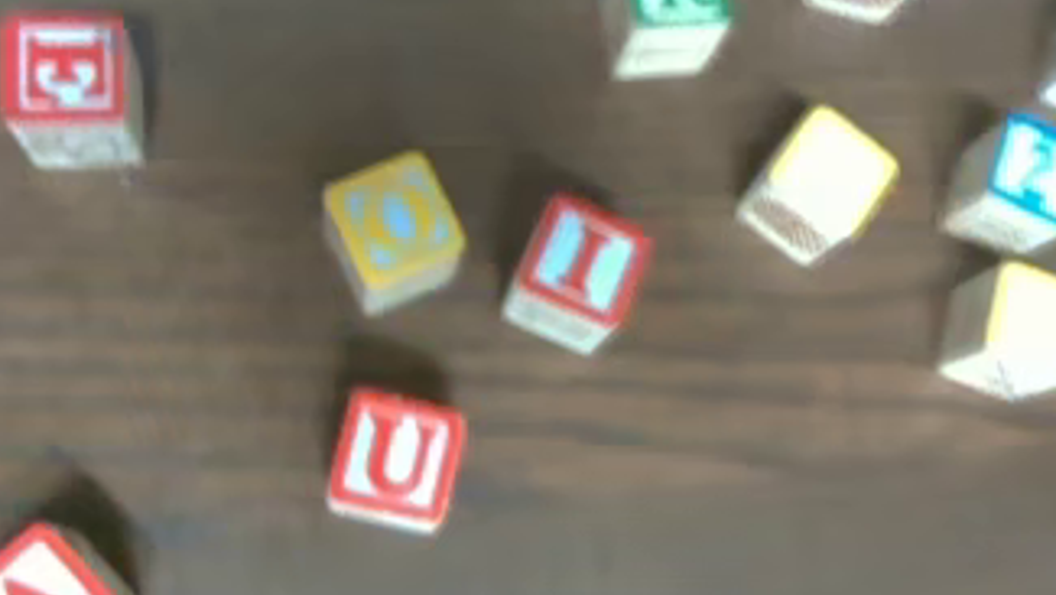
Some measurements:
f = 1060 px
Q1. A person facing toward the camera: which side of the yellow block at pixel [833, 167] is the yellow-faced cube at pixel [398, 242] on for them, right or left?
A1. right

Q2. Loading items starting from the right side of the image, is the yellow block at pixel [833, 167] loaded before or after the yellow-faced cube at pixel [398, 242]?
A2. before

